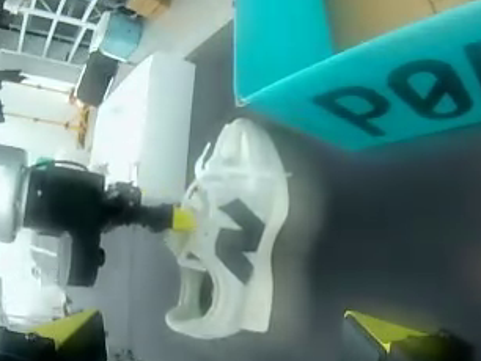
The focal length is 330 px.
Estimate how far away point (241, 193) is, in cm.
38.9
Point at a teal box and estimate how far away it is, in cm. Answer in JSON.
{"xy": [477, 60], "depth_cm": 14.4}
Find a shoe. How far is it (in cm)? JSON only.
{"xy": [239, 193], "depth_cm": 39.0}
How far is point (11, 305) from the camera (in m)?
3.40
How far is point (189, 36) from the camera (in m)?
2.44
